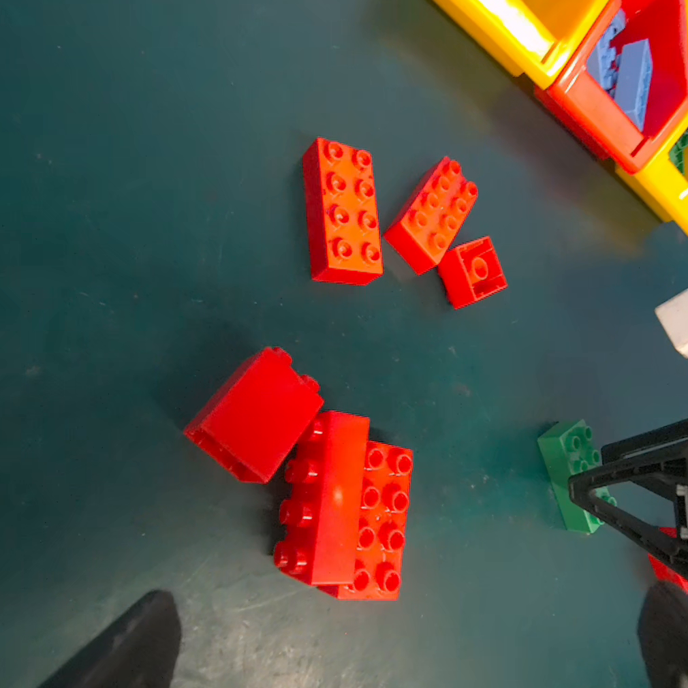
On a centred gripper, which side is a bumper pad against the green brick at x=570, y=455 least needed, right or left? Format: JSON
Answer: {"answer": "left"}
In a copy of this image mirrored top-to-bottom, is the green brick at x=570, y=455 to the right or left of the red lego at x=252, y=421? Format: JSON
Answer: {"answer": "right"}
If you push the red lego at x=252, y=421 sideways from its right side, as seen from the camera, does it move away from the gripper or toward the gripper? Format: JSON
Answer: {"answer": "away from the gripper"}
